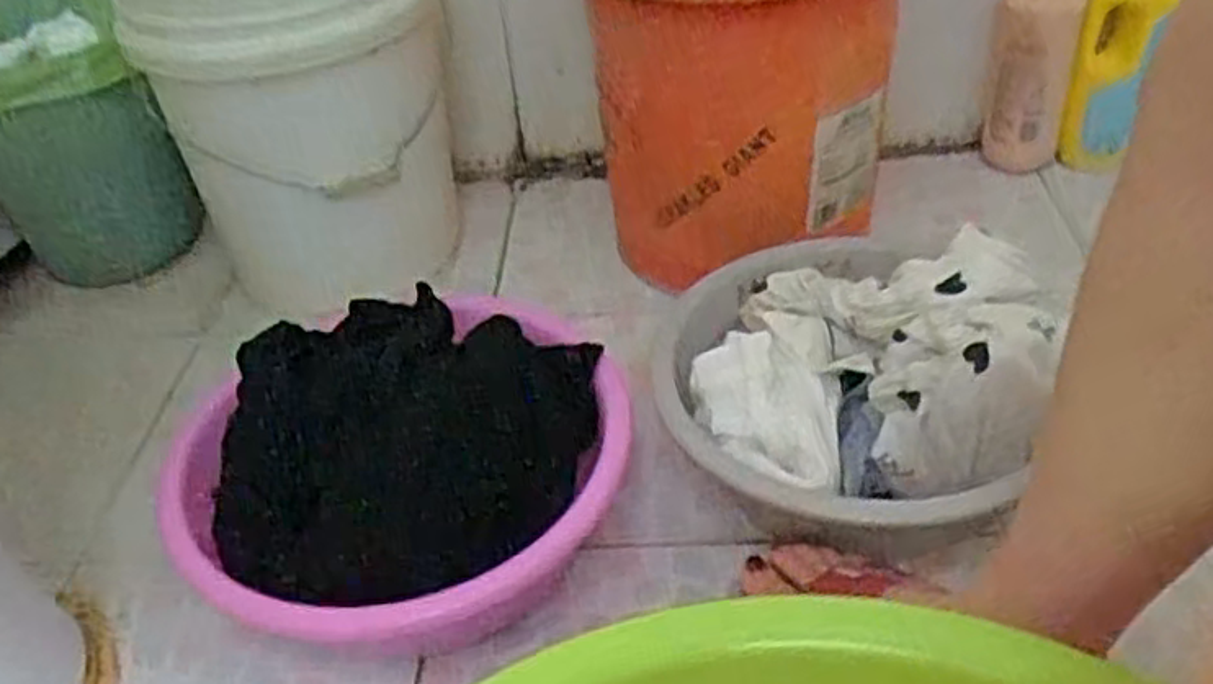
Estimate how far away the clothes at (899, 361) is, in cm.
76.6
